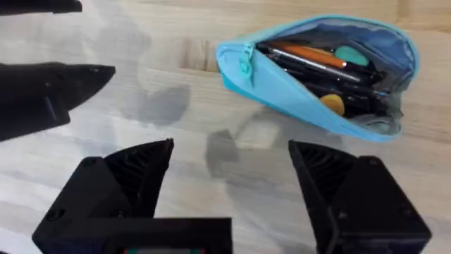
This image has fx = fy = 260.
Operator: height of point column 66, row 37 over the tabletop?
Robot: Relative to the tabletop, the height of point column 66, row 37 is 0.000 meters.
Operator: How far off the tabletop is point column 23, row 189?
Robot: Point column 23, row 189 is 0.000 meters above the tabletop.
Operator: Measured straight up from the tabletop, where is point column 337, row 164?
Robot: Measured up from the tabletop, point column 337, row 164 is at 0.266 meters.
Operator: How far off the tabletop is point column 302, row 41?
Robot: Measured up from the tabletop, point column 302, row 41 is at 0.037 meters.
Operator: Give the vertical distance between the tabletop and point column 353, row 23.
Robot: Point column 353, row 23 is 0.101 meters above the tabletop.
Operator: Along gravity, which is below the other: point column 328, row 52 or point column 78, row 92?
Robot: The one that's lower is point column 328, row 52.
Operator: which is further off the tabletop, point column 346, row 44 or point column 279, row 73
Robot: Of point column 346, row 44 and point column 279, row 73, point column 279, row 73 is higher.
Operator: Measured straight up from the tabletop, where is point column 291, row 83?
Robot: Relative to the tabletop, the height of point column 291, row 83 is 0.092 meters.
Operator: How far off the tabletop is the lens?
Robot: The lens's height over the tabletop is 0.371 meters.
